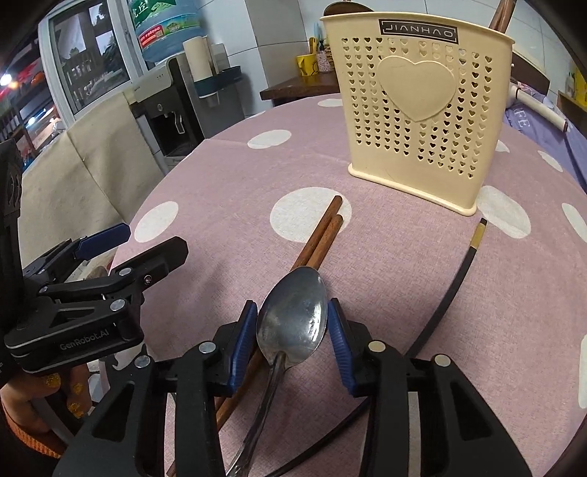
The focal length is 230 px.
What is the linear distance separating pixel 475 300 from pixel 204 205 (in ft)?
0.85

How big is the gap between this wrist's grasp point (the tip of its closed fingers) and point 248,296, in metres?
0.04

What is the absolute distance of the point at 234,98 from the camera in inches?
30.17

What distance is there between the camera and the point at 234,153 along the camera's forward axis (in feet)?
1.00

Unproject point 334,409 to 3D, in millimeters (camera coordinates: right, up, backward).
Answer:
(21, -83, -92)

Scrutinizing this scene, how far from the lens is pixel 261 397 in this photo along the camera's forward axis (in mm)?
102

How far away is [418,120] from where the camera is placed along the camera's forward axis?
0.13 metres

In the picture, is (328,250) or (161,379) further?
(328,250)

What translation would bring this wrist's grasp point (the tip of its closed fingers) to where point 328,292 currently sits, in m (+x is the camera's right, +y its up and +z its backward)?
(0.021, 0.008, -0.009)

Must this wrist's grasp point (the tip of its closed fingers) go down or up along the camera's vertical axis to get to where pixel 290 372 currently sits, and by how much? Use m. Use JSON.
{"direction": "down", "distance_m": 0.032}

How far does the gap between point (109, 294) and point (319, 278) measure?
0.366 ft

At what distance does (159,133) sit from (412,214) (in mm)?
1033

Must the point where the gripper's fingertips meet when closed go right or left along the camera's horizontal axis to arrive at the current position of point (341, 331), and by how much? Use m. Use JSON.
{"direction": "right", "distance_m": 0.020}

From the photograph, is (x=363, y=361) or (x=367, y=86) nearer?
(x=363, y=361)

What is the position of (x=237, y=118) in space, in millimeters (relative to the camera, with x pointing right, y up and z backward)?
(-238, 551, -834)

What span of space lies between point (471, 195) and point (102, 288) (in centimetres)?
24.9

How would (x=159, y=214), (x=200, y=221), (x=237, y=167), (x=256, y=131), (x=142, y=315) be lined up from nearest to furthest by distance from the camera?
(x=142, y=315) < (x=200, y=221) < (x=159, y=214) < (x=237, y=167) < (x=256, y=131)

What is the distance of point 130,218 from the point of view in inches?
33.04

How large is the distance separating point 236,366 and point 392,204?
0.17 meters

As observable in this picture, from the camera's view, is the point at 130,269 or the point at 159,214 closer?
the point at 130,269

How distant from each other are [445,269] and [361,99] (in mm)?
142

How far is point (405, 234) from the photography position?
0.15 meters

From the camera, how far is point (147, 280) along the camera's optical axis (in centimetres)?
9.7

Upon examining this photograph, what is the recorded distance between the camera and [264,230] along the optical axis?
0.607 ft

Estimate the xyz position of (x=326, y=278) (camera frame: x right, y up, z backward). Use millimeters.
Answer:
(22, -20, -144)

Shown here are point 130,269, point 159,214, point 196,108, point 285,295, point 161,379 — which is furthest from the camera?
point 196,108

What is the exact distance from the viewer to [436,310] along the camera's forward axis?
0.366ft
